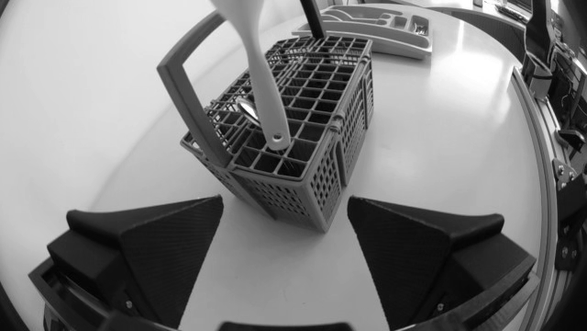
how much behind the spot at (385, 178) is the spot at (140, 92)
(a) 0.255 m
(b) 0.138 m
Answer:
(a) 0.255 m
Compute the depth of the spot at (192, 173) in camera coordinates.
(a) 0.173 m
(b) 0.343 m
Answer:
(b) 0.343 m
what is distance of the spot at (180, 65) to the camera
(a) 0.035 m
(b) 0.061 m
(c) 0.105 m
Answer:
(c) 0.105 m
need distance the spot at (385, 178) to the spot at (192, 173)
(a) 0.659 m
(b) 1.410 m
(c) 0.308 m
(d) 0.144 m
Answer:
(c) 0.308 m
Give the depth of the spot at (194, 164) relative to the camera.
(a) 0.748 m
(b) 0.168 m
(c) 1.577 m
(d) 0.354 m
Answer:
(d) 0.354 m
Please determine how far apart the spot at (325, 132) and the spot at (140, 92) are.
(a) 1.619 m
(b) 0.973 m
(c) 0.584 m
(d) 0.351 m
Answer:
(c) 0.584 m
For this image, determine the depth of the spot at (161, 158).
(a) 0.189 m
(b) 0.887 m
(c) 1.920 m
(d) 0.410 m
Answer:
(d) 0.410 m
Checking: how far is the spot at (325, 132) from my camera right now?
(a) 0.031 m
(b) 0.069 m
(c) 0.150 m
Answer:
(c) 0.150 m
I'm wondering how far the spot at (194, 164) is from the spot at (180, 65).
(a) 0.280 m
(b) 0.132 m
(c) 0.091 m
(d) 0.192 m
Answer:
(a) 0.280 m
